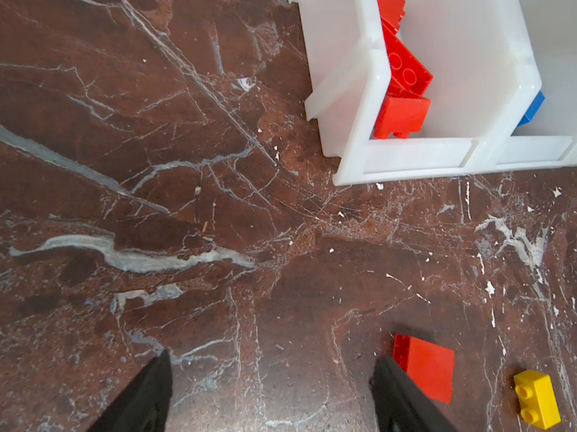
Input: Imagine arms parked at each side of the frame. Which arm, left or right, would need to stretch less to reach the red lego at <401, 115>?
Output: right
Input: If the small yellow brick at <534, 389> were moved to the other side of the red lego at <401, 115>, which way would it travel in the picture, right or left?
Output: left
